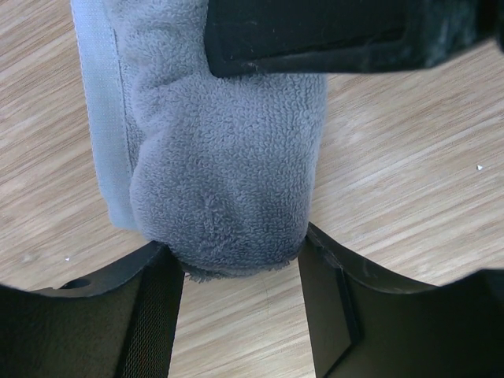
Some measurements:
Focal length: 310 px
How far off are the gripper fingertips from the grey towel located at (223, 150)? 2.3 in
